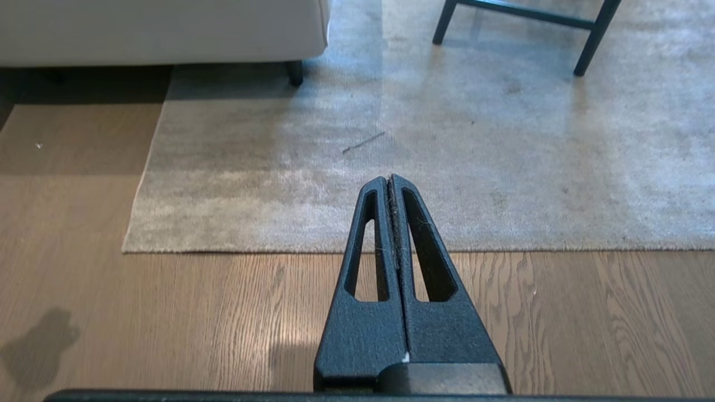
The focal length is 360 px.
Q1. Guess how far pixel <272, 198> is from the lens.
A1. 31.3 inches

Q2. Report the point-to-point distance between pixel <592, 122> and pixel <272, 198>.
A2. 30.5 inches

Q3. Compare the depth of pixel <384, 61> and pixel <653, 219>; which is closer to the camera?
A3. pixel <653, 219>

